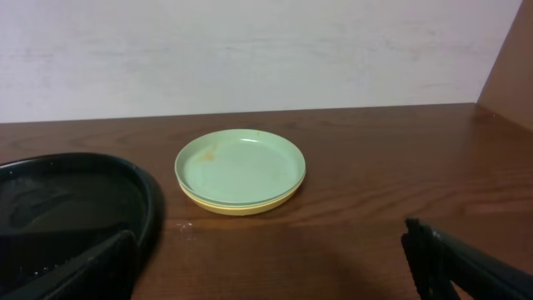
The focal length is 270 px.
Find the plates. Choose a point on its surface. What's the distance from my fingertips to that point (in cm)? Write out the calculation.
Where the fingertips would meet: at (263, 248), depth ≈ 9.5 cm
Plates: at (240, 170), depth ≈ 40.6 cm
Ahead = object depth − fingertip depth = 40.6 − 9.5 = 31.1 cm
Right of the fingertips ≈ -3.6 cm
Down from the fingertips ≈ -0.3 cm
Total distance = √(ahead² + right² + down²) = √(31.1² + (-3.6)² + (-0.3)²) = 31.3 cm
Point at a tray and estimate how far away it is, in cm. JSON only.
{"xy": [75, 200], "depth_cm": 35.9}
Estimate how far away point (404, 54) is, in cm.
57.7
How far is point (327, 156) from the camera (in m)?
0.450
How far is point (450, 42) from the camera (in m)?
0.572
